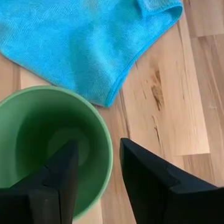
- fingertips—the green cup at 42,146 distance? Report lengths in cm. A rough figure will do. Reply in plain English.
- The Euclidean distance from the gripper fingertips to the green cup at 42,146 is 13 cm.
